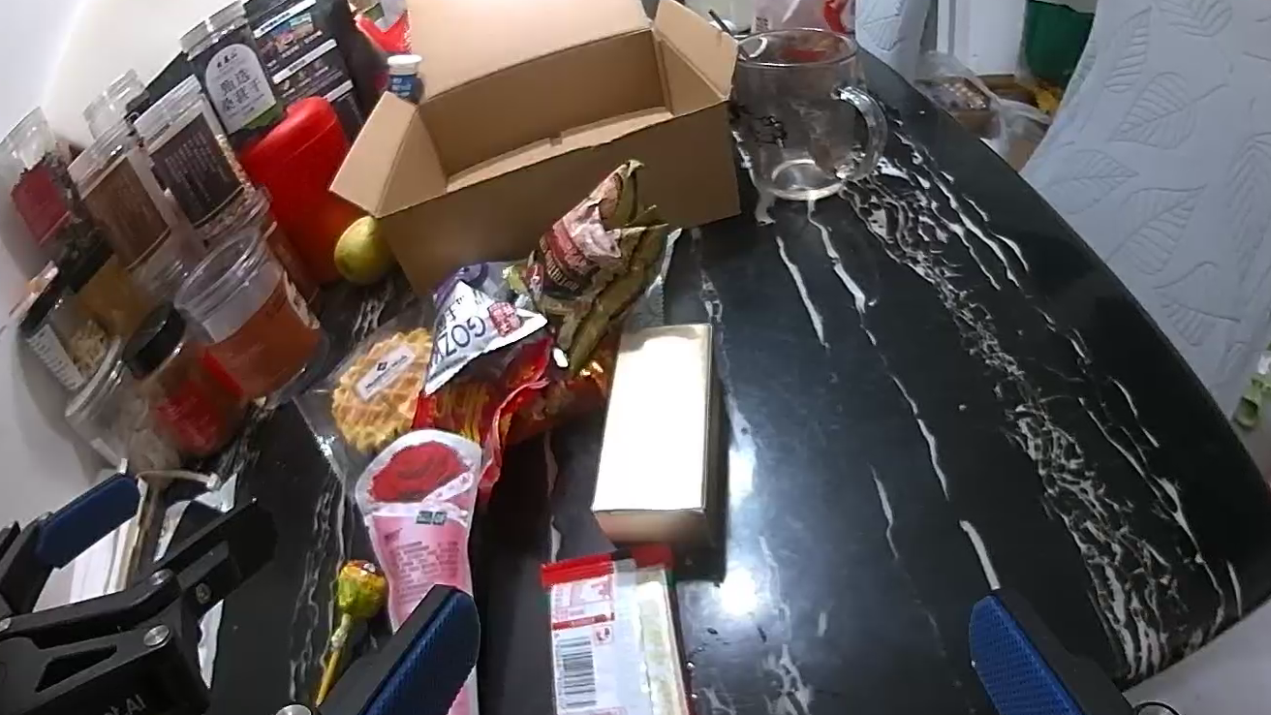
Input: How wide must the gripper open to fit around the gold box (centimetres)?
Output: 4.8 cm.
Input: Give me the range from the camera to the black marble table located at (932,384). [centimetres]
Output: 29.2 cm.
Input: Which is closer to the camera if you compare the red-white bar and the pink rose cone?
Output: The red-white bar.
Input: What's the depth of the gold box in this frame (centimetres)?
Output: 24.9 cm.
